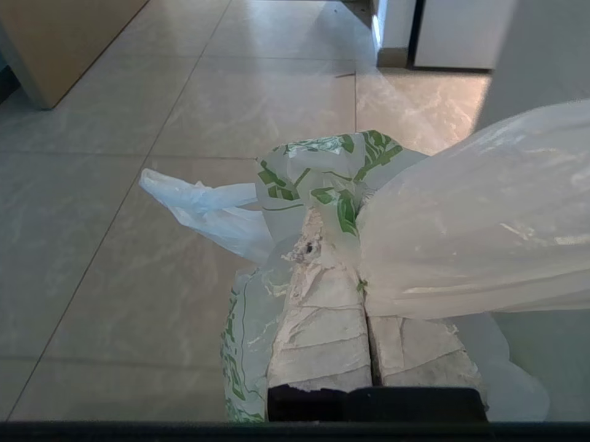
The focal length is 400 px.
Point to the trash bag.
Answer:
[322, 166]

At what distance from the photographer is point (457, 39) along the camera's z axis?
136.2 cm

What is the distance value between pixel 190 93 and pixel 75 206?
22.71 inches

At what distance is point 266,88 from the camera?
1417 mm

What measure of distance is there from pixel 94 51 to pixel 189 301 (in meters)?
1.223

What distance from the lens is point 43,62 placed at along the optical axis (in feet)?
4.323

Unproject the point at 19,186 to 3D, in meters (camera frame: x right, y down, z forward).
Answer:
(-0.744, -0.092, 1.118)

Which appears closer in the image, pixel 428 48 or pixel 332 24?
pixel 428 48

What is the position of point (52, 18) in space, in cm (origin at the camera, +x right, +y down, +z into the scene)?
(-79.5, -66.7, 134.9)

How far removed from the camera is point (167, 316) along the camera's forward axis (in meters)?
0.834

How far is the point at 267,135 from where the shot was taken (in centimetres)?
123.1

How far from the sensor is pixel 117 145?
1.228 m

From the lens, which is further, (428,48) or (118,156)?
(428,48)

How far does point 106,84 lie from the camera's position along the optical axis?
1.475 m

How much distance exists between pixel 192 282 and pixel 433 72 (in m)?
1.161

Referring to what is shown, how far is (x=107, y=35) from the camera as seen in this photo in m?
1.663

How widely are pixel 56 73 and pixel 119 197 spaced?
24.60 inches

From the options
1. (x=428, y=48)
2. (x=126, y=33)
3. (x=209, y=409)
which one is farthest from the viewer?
(x=126, y=33)
